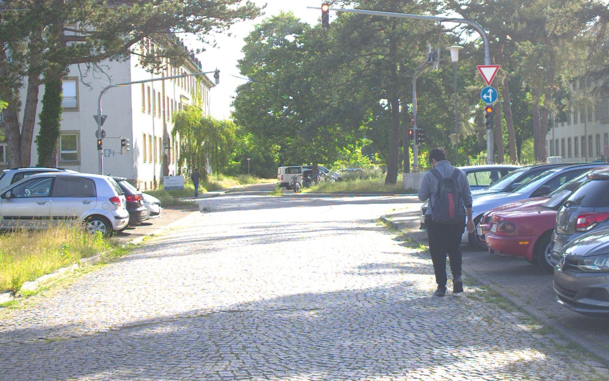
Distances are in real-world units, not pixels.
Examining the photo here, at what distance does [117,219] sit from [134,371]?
53.8ft

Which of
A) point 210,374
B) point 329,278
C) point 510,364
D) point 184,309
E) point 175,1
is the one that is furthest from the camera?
point 175,1

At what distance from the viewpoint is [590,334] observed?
34.0ft

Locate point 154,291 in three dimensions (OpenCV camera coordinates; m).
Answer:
(-1.88, 1.25, 14.24)

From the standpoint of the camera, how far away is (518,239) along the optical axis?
15.6 m

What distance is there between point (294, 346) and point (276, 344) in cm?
17

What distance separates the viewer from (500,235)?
16060mm

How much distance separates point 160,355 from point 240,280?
5.98m

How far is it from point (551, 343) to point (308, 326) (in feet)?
7.39

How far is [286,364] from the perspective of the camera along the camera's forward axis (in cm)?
866

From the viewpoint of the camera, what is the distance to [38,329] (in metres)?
11.4

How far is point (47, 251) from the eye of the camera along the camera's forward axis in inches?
727

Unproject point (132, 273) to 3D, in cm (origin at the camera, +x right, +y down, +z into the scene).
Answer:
(-259, 123, 1711)

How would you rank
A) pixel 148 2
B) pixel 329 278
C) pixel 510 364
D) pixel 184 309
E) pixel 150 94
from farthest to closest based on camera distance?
pixel 150 94, pixel 148 2, pixel 329 278, pixel 184 309, pixel 510 364

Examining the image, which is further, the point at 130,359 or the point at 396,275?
the point at 396,275

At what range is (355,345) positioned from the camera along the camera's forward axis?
9600 millimetres

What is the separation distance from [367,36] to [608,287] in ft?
200

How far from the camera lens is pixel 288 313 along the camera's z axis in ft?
38.8

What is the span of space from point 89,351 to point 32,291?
528cm

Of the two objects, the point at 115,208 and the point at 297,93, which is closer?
the point at 115,208

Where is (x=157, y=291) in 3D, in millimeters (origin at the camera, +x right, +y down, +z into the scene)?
(-1835, 1248, 14198)

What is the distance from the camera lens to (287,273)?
16.1 m

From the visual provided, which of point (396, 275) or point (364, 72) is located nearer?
point (396, 275)
